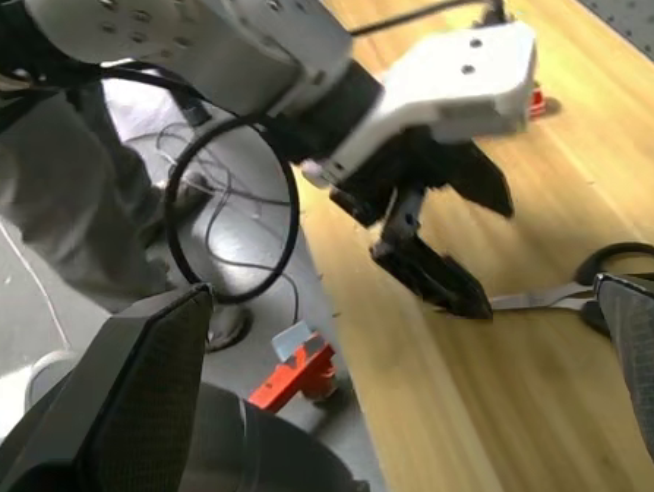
closer one (pixel (357, 174), pixel (91, 243)): Pixel (357, 174).
pixel (43, 9) observed depth: 223 mm.
sensor-to-pixel (498, 382) distance: 311 mm.
sensor-to-pixel (149, 35) distance: 230 mm.
range to pixel (552, 50): 459 mm.
